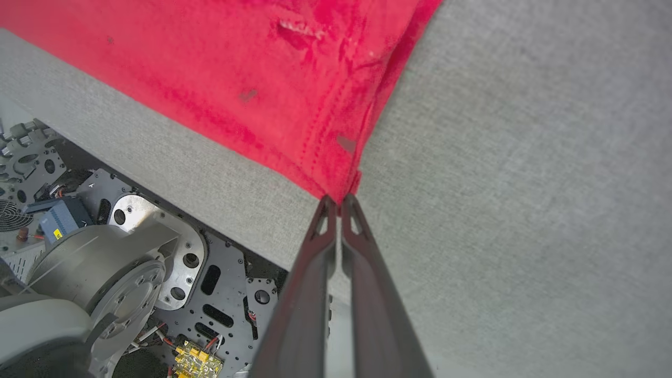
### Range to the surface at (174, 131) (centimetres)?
14.7 centimetres

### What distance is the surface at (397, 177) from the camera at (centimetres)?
12.9 centimetres

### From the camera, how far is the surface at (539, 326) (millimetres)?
136 millimetres

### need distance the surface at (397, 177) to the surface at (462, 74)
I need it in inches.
2.1 inches

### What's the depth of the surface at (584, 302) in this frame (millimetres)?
128 millimetres

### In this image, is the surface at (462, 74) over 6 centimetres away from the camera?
Yes

